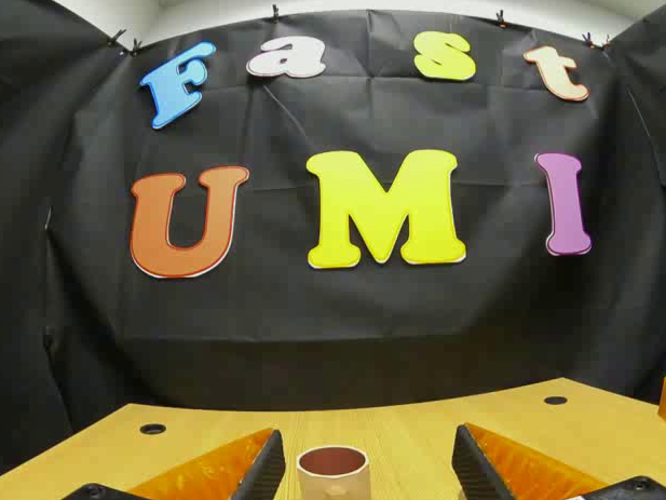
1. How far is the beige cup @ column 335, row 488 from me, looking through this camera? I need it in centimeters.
23 cm.
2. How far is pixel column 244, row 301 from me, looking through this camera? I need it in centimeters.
67 cm.
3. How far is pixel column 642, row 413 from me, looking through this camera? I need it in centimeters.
35 cm.
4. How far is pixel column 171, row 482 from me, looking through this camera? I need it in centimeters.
8 cm.
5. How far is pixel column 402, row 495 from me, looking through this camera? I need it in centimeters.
30 cm.
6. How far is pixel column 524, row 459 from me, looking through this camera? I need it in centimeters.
8 cm.
